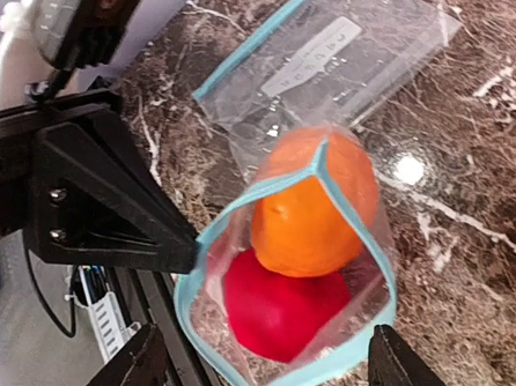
Would the tool's pointing direction hit within 0.01 meters of the orange fruit at 303,237?
no
What's the along-axis gap between the gripper tips and the red fruit at 278,311? I need it in metres. Round it.
0.08 meters
How much more must the gripper move forward for its fingers to be level with the orange fruit at 303,237? I need it in metres. Round it.
0.07 meters
